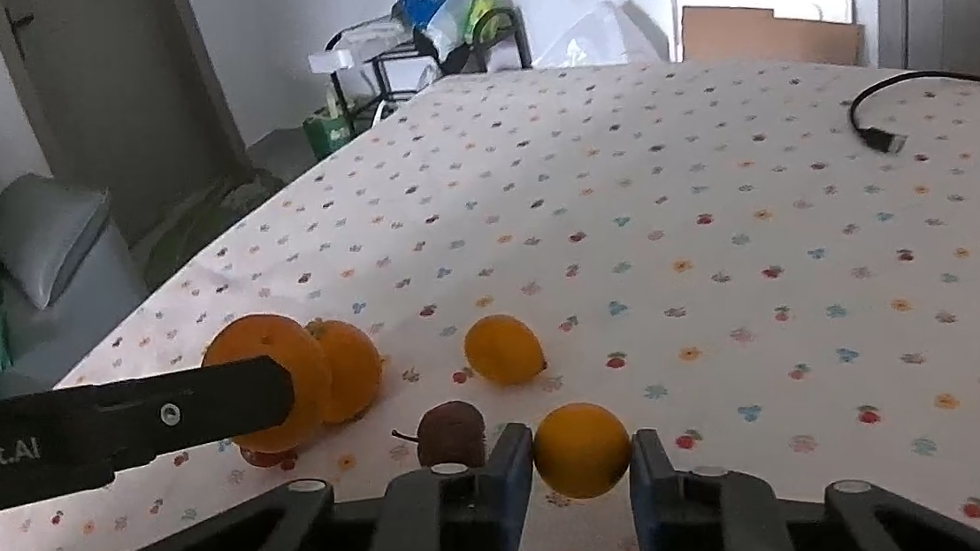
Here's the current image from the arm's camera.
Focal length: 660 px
Prompt: Width of the yellow-orange fruit located at column 506, row 350 please. No need to be exact.
Response: 1 inch

Prompt: Which of the small orange located at column 581, row 449 or the dark brown fruit located at column 453, row 434 is the shorter distance from the camera?
A: the dark brown fruit
B: the small orange
Response: B: the small orange

Prompt: Any idea how far the small orange located at column 581, row 449 is from the dark brown fruit located at column 453, row 434?
A: 2 inches
B: 3 inches
C: 1 inch
D: 5 inches
Response: B: 3 inches

